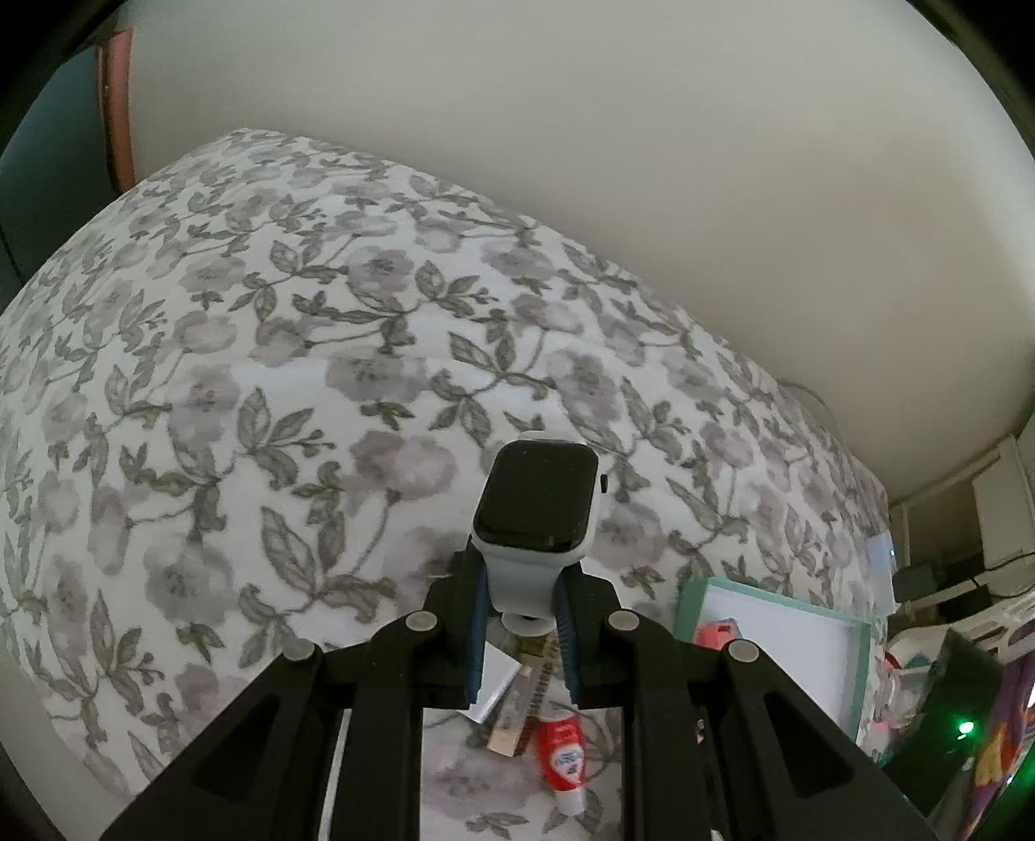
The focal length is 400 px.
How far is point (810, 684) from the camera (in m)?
0.257
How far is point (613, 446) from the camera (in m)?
0.307
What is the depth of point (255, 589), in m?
0.187
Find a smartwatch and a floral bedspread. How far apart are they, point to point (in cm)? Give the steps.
Smartwatch: pixel (544, 486), depth ≈ 11.0 cm
Floral bedspread: pixel (267, 378), depth ≈ 24.6 cm
Offset across the image ≈ 19.8 cm
Depth offset = 24.6 - 11.0 = 13.6 cm
Total distance = sqrt(offset across the image^2 + depth offset^2) = sqrt(19.8^2 + 13.6^2) = 24.0 cm
